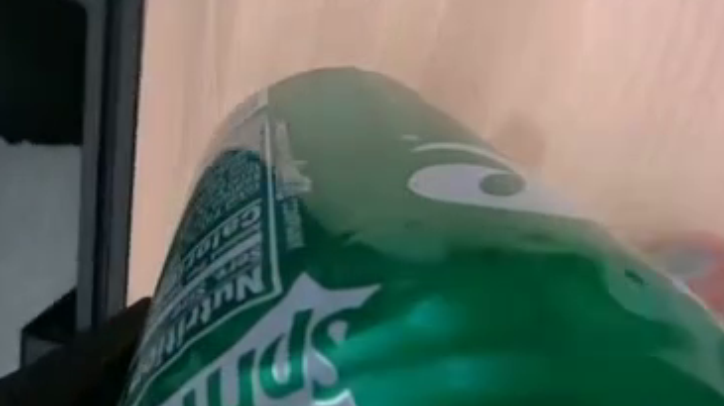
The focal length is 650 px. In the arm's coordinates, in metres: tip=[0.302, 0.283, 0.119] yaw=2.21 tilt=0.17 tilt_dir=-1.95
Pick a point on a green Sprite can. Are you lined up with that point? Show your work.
Green Sprite can: at (443, 367)
Spot straight below the gripper: (379, 217)
Offset right in the picture: about 0.004 m
Offset up in the picture: about 0.018 m (measured parallel to the ground, though from here the point appears below the landing spot)
Picture right, in the arm's axes = (cos(yaw), sin(yaw)) = (cos(2.21), sin(2.21)) = (-0.597, 0.803)
Picture up, in the arm's axes = (-sin(yaw), cos(yaw)) = (-0.803, -0.597)
Move = offset right * picture right + offset up * picture up = 0.004 * (-0.597, 0.803) + 0.018 * (-0.803, -0.597) = (-0.017, -0.008) m
Goal = tip + move = (0.302, 0.283) + (-0.017, -0.008) = (0.285, 0.275) m
Length of the move = sqrt((-0.017)^2 + (-0.008)^2) = 0.019 m
Lined up (within 0.02 m)? 0.019 < 0.02, so yes
